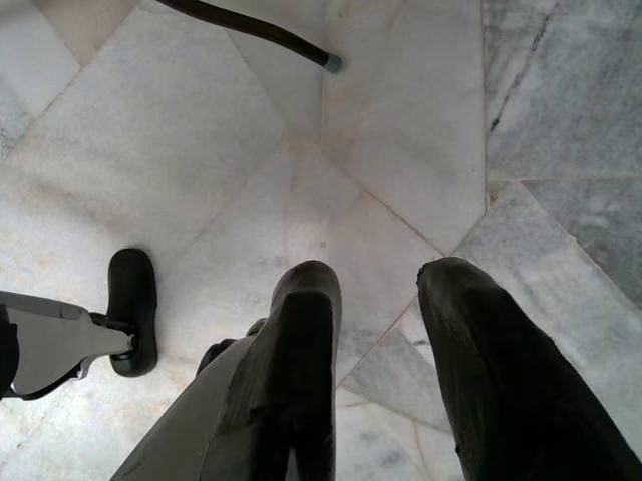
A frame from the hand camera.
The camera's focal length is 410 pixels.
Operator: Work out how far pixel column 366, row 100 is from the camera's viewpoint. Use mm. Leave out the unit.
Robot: 647
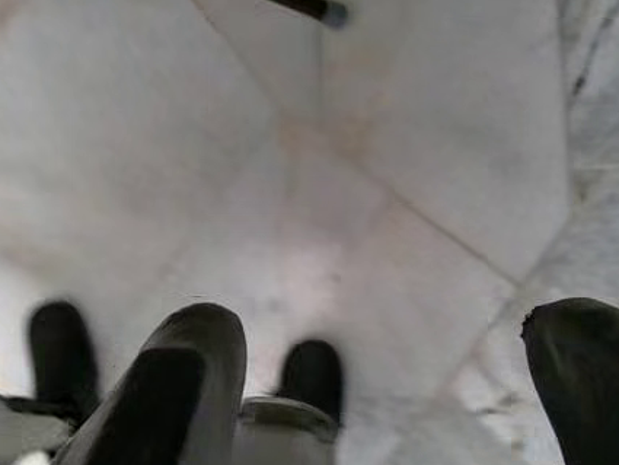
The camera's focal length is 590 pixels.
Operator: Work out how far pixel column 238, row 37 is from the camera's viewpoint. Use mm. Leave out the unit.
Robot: 670
